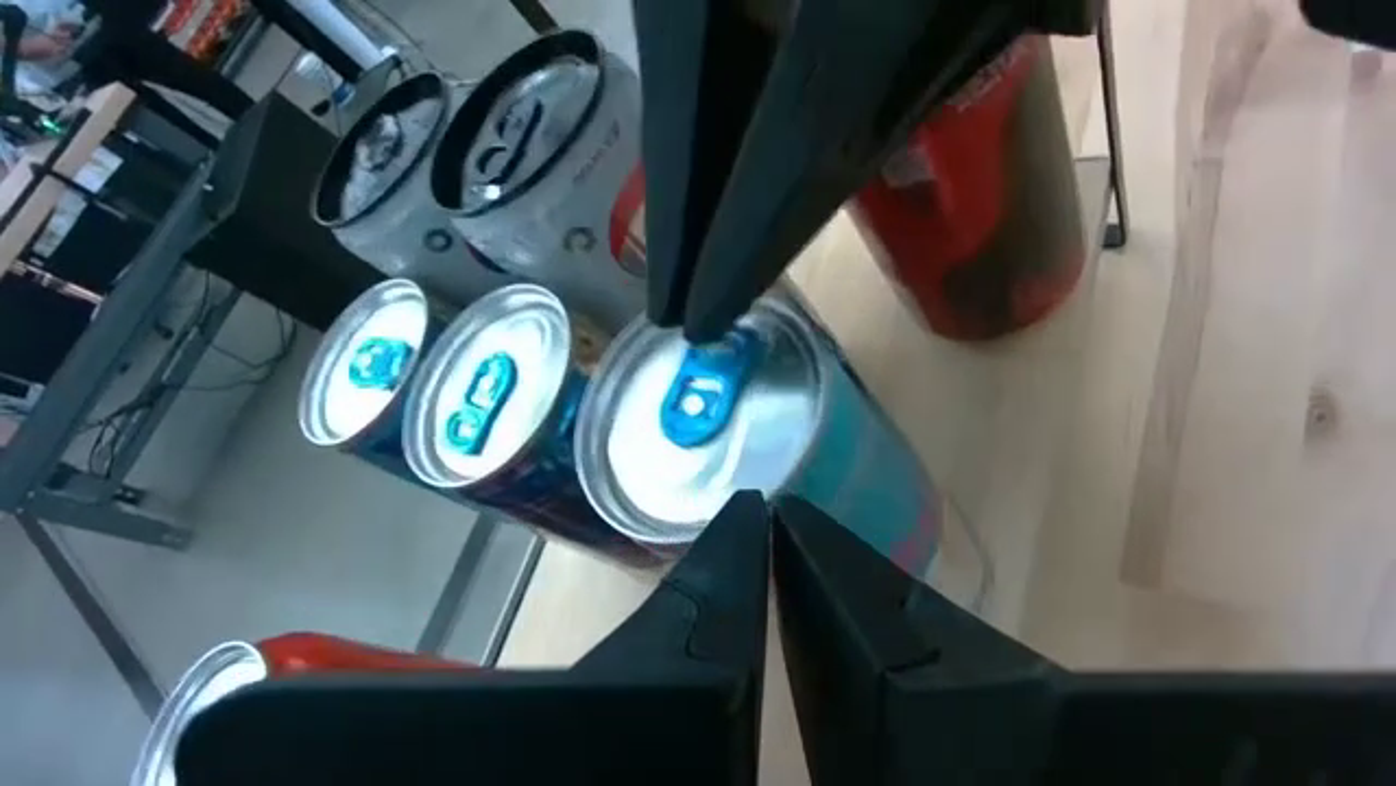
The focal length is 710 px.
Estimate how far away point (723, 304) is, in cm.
11.4
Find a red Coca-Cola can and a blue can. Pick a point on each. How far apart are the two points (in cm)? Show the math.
Red Coca-Cola can: pixel (234, 664), depth ≈ 18.7 cm
Blue can: pixel (502, 374), depth ≈ 16.0 cm
Gap in the image plane ≈ 11.1 cm
Depth gap = 18.7 - 16.0 = 2.7 cm
Total distance = √(gap in the image plane² + depth gap²) = √(11.1² + 2.7²) = 11.4 cm
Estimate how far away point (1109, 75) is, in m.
0.225
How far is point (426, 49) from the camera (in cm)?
316.0
